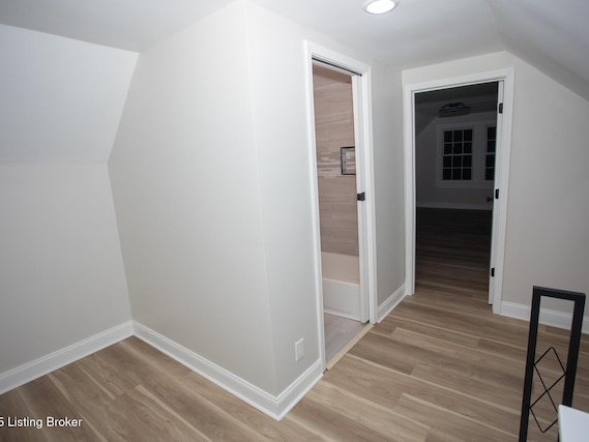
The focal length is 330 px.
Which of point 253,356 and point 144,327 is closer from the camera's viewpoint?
point 253,356

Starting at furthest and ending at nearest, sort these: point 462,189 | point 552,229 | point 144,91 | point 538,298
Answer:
point 462,189
point 552,229
point 144,91
point 538,298

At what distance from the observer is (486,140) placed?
755 cm

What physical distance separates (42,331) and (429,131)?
27.3 feet

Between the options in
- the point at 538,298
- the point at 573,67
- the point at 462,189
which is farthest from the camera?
the point at 462,189

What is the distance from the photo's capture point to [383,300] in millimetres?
3003

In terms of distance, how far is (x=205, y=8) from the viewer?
1.60 m

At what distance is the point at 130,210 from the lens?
103 inches

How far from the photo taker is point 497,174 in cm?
277

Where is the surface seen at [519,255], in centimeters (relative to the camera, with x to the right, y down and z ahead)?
(188, 29, 277)

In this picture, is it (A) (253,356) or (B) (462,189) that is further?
(B) (462,189)

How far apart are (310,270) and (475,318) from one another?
1.77m

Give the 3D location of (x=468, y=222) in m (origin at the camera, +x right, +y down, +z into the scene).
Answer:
(3.46, 0.02, 6.59)

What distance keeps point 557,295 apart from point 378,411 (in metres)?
1.19

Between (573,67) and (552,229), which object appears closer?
(573,67)

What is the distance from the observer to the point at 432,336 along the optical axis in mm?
2640

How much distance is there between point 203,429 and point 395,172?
2481 mm

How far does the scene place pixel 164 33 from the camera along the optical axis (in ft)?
6.16

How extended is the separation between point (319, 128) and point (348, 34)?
1016 millimetres

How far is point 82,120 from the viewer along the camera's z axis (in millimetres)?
2293

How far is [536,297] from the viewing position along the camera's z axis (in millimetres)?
1221

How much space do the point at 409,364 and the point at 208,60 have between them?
2.29 meters

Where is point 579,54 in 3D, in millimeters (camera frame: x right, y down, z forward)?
(1258, -736, 1460)
